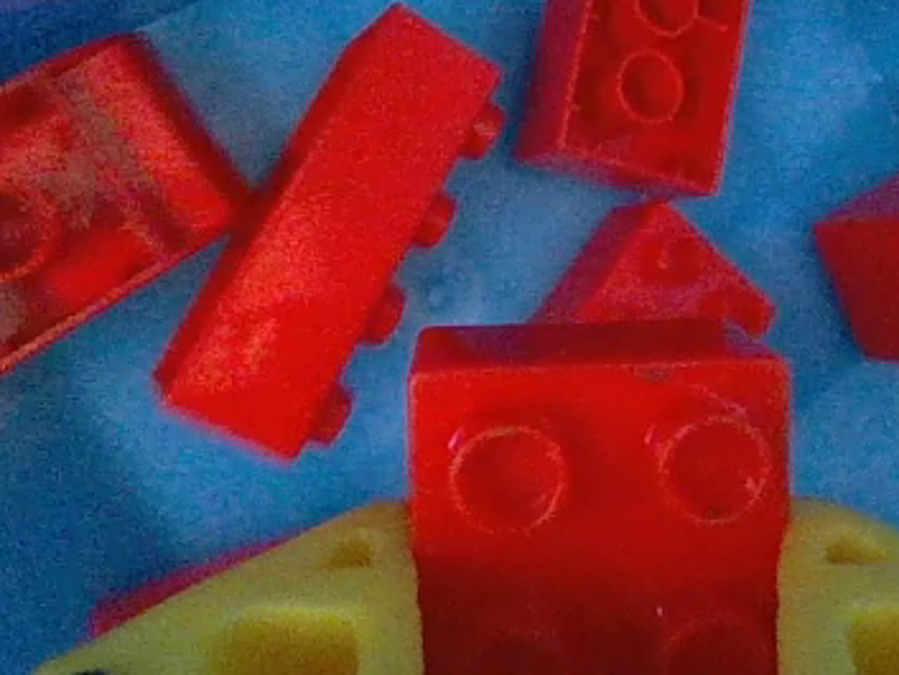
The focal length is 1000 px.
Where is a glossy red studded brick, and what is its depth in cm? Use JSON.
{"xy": [299, 289], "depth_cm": 13.7}
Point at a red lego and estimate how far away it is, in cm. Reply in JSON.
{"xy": [632, 80], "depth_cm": 17.8}
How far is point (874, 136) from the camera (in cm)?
22.0
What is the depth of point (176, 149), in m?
0.143
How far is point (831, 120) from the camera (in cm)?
21.6
